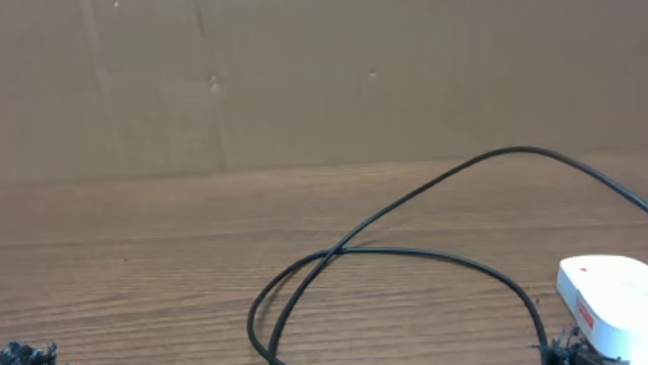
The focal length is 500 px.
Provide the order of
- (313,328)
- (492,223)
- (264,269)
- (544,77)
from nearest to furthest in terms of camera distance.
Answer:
(313,328) → (264,269) → (492,223) → (544,77)

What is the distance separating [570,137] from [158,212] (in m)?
0.494

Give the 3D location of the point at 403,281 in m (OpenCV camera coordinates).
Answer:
(0.065, 0.081, 0.411)

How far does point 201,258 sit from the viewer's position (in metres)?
0.467

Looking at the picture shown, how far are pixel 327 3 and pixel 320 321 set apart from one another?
35.6cm

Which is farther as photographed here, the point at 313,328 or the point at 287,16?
the point at 287,16

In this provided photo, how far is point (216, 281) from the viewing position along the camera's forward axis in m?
0.431

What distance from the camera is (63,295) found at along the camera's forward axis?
430 mm

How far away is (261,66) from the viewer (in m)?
0.591

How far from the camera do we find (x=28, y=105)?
623 millimetres

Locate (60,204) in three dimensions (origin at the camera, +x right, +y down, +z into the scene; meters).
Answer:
(-0.329, 0.028, 0.603)

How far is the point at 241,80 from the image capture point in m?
0.599

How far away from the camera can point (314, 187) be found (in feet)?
1.908

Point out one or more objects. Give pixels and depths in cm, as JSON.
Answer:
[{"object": "socket", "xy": [642, 298], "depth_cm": 28.9}, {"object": "charger", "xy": [518, 151], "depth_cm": 62.1}]

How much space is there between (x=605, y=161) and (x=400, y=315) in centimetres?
35.7

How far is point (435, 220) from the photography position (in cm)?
49.4

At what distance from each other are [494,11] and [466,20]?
3.0 cm

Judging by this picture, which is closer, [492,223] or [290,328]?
[290,328]
